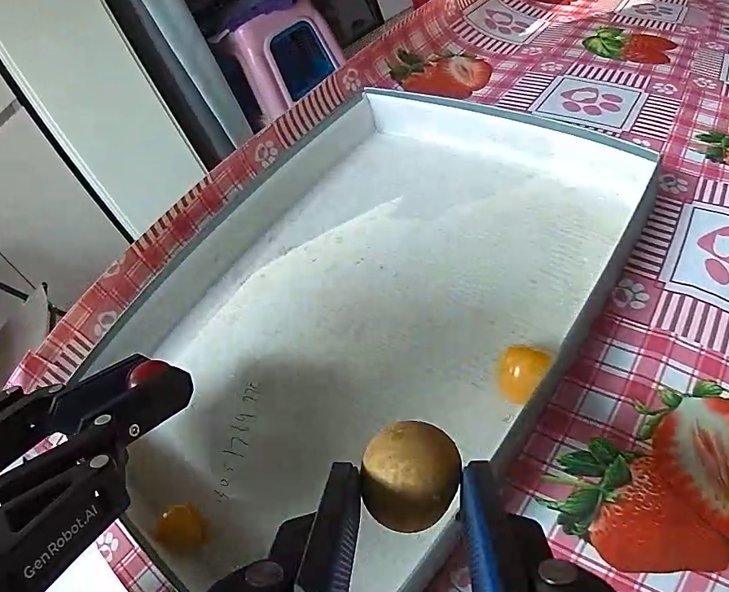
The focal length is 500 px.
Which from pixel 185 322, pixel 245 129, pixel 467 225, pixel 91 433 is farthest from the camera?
pixel 245 129

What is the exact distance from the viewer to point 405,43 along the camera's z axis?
0.387 m

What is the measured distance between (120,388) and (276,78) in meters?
1.331

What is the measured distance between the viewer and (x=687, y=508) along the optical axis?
14.5 centimetres

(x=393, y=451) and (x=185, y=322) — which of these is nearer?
(x=393, y=451)

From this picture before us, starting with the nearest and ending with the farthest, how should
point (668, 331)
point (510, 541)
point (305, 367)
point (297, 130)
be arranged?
point (510, 541), point (668, 331), point (305, 367), point (297, 130)

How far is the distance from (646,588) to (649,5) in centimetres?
56.6

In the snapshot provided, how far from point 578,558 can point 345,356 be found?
0.136 m

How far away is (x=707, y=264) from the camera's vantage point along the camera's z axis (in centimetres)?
20.6

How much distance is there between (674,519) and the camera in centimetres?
14.4

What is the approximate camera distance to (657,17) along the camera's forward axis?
15.77 inches

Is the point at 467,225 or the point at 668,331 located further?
the point at 467,225

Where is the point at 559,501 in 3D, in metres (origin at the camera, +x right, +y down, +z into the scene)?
(0.072, 0.075, 0.165)

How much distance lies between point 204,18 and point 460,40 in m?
1.260

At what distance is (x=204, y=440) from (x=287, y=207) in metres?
0.160

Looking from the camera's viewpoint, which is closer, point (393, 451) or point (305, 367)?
point (393, 451)

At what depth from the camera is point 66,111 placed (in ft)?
3.292

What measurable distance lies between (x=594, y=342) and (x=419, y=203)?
0.133m

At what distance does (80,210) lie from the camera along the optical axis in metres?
1.190

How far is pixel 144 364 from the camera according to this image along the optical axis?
0.205 metres

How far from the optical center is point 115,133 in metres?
1.116

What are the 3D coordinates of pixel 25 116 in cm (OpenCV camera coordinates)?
(-84.7, -47.1, 98.4)

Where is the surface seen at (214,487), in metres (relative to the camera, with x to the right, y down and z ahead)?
(-0.070, 0.085, 0.210)
